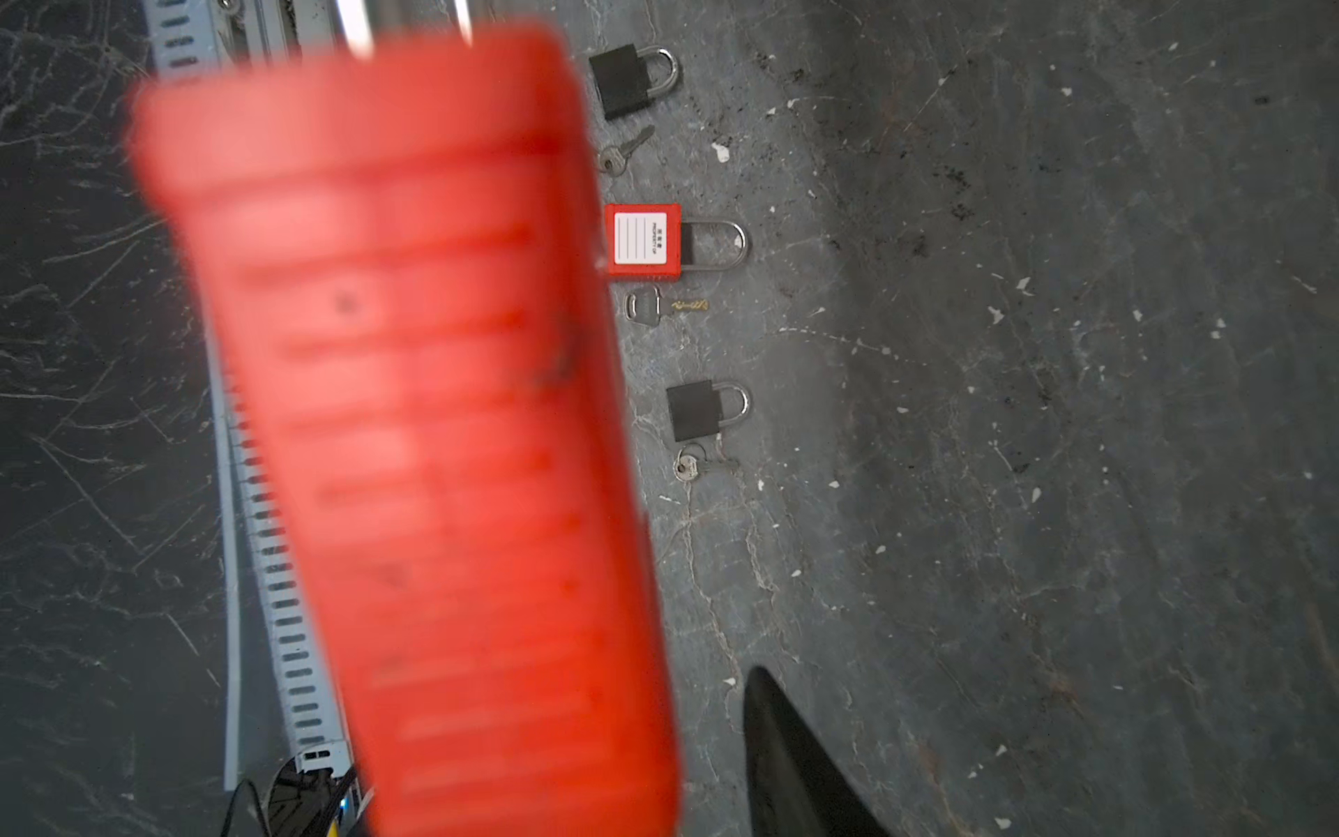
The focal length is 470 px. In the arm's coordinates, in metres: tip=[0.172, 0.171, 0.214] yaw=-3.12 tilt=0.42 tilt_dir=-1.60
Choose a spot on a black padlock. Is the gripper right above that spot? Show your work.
Black padlock: pixel (630, 79)
Spot straight below the gripper: (628, 486)
Gap right in the image ≈ 0.003 m
Gap up in the image ≈ 0.229 m
Image right, in the arm's axes = (cos(yaw), sin(yaw)) = (cos(-3.12), sin(-3.12)) = (-1.000, -0.022)
Image up, in the arm's axes = (-sin(yaw), cos(yaw)) = (0.022, -1.000)
Move = gap right × image right + gap up × image up = 0.003 × (-1.000, -0.022) + 0.229 × (0.022, -1.000) = (0.002, -0.229) m
Goal = tip + move = (0.172, 0.171) + (0.002, -0.229) = (0.174, -0.058) m
Distance to move = √(0.002² + (-0.229)²) = 0.229 m
Lined up (within 0.02 m)? 0.229 ≥ 0.02, so no
